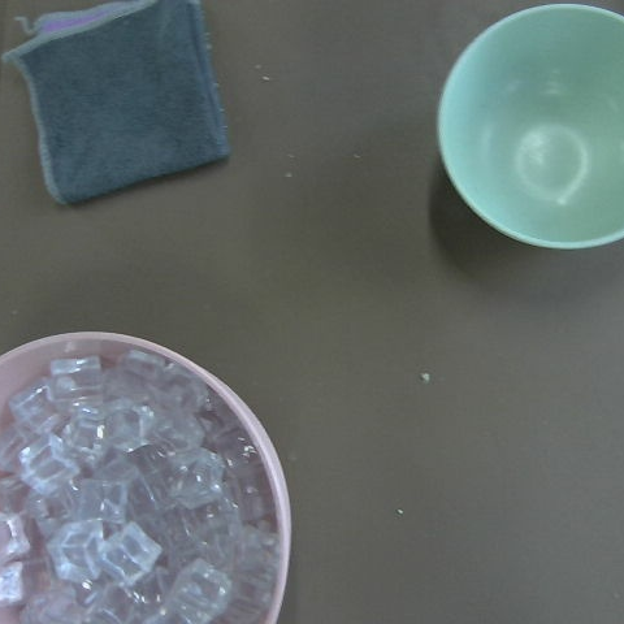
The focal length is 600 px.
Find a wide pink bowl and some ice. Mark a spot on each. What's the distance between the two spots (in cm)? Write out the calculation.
Wide pink bowl: pixel (14, 369), depth ≈ 30.6 cm
Ice: pixel (130, 553), depth ≈ 32.3 cm
Difference in the image plane ≈ 11.3 cm
Depth difference = 32.3 - 30.6 = 1.7 cm
Distance = √(difference in the image plane² + depth difference²) = √(11.3² + 1.7²) = 11.4 cm
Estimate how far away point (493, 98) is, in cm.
36.1
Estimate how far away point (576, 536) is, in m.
0.355
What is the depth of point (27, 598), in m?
0.324
